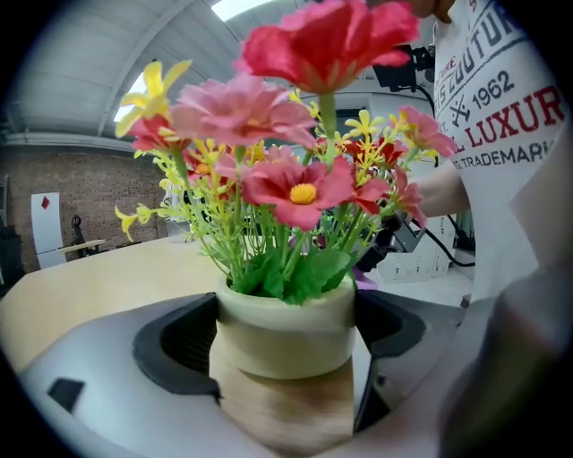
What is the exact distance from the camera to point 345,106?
179.4 centimetres

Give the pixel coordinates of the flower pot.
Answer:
(284, 323)

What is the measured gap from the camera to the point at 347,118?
6.424 feet
